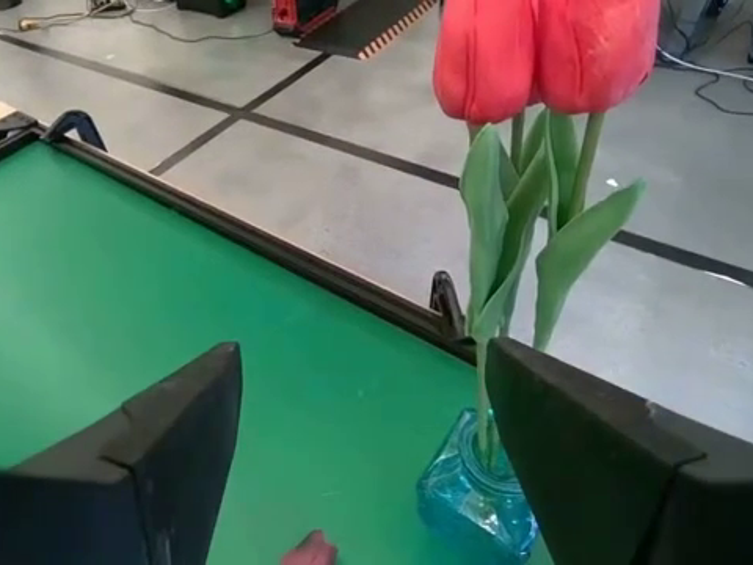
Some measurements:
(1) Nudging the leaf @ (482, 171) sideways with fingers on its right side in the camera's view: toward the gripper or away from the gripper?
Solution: toward the gripper
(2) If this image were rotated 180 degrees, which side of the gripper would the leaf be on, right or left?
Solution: left
